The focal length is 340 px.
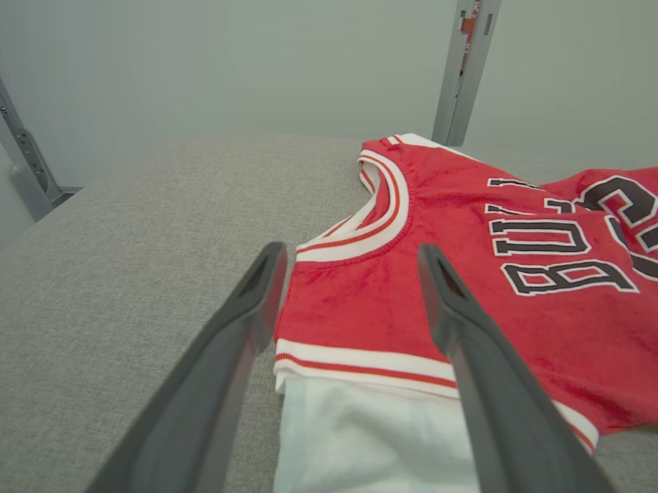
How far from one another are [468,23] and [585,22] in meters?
0.213

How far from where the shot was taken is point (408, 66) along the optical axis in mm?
646

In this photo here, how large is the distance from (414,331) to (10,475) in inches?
8.09

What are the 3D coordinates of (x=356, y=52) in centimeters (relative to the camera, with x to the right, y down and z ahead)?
(5.4, -38.0, 63.7)

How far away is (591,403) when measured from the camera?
0.505 ft

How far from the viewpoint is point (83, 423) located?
16.6 centimetres

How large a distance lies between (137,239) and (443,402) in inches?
9.62

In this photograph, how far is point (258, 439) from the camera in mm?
160

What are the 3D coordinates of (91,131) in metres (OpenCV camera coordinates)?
(-0.556, -0.271, 0.783)

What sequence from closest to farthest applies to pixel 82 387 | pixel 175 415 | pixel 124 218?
pixel 175 415 → pixel 82 387 → pixel 124 218

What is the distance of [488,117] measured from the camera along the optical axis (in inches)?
27.14

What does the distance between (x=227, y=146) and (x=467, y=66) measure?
513 millimetres

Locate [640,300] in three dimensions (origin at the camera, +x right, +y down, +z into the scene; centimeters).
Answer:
(17.0, 3.0, 17.2)

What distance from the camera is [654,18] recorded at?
544mm

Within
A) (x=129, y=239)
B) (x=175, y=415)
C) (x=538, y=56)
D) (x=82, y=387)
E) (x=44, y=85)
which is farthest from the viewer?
(x=44, y=85)

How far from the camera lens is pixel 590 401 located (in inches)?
6.09

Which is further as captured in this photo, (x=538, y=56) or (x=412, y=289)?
(x=538, y=56)

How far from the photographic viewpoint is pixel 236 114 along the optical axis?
0.733 metres

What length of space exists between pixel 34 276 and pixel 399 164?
0.293 metres

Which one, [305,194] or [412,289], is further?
[305,194]

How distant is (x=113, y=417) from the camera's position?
0.168 m

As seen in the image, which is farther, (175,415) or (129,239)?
(129,239)

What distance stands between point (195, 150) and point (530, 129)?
67.7 cm
